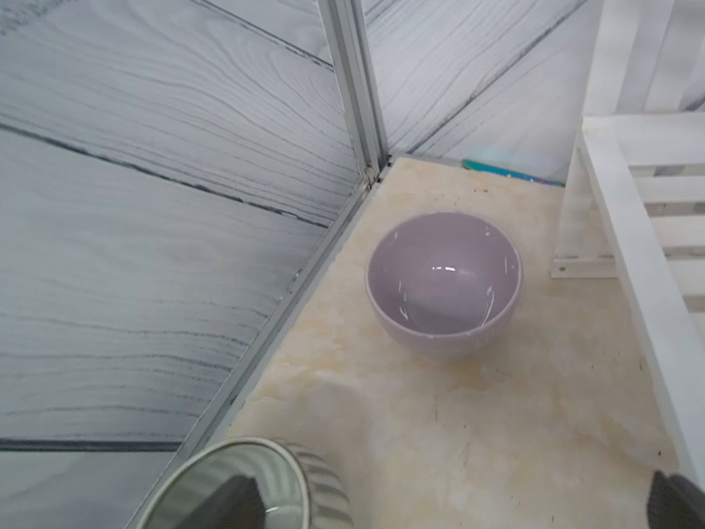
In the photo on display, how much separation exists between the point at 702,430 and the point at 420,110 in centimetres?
39.7

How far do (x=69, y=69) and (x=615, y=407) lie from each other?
38.0 centimetres

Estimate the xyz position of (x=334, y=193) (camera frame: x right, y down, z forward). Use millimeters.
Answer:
(-16, -74, 476)

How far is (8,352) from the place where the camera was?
0.260m

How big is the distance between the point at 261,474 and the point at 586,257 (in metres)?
0.278

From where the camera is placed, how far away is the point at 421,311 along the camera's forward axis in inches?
13.04

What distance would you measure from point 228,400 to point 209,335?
5.1 cm

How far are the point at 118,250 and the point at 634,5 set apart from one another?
328 millimetres

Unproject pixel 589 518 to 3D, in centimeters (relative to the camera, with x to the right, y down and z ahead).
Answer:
(14.3, 14.4, 22.8)

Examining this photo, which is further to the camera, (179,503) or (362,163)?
(362,163)

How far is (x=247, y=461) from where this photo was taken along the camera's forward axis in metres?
0.243

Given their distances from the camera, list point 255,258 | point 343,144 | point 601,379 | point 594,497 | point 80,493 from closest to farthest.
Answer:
point 594,497 < point 601,379 < point 80,493 < point 255,258 < point 343,144

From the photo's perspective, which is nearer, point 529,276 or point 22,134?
point 22,134

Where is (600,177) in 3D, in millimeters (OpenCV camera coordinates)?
(128, -42, 190)

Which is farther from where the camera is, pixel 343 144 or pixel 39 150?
pixel 343 144

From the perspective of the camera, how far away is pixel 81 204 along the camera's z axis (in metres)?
0.273

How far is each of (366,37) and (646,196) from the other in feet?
1.073

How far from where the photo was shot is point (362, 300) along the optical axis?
14.43 inches

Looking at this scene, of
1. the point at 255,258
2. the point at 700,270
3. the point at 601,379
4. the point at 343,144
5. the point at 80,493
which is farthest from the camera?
the point at 343,144

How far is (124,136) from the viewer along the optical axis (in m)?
0.284

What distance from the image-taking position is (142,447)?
1.118 ft

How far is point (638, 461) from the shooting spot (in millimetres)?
237

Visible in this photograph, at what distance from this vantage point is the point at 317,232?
46.2cm
